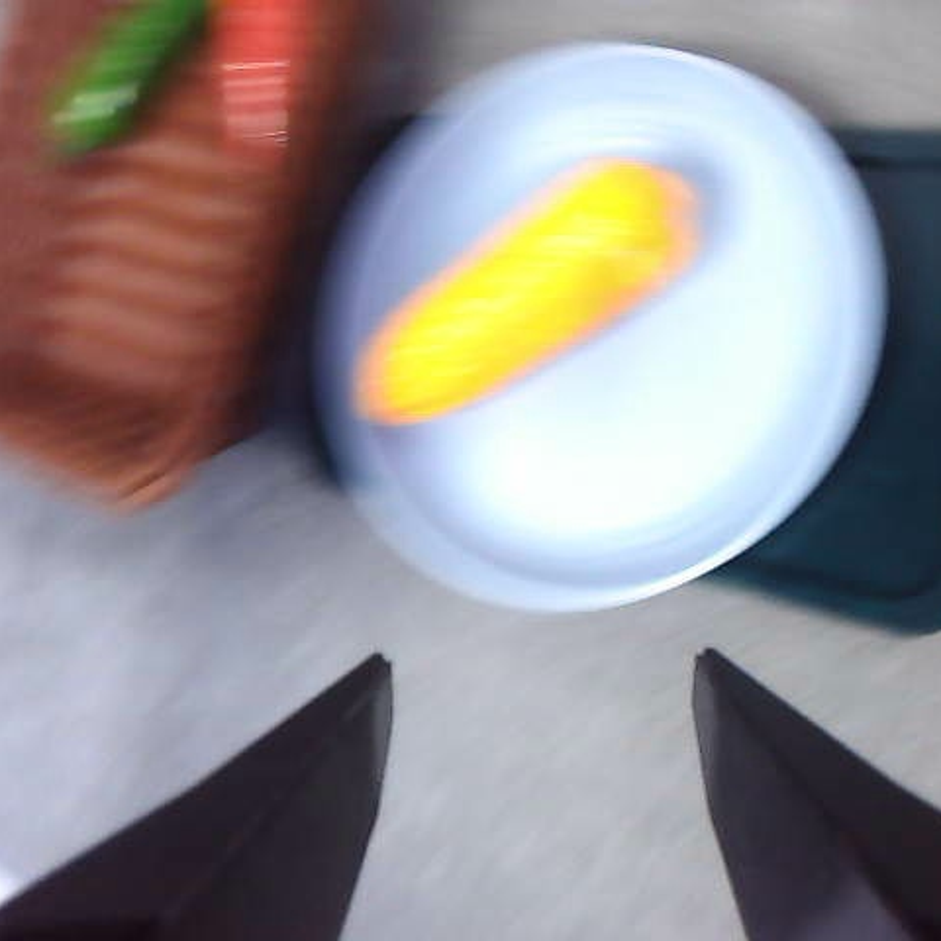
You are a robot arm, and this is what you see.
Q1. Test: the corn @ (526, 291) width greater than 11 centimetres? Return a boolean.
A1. false

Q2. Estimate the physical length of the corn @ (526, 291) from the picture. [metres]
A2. 0.150 metres

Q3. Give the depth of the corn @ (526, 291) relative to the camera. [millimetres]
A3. 302 millimetres

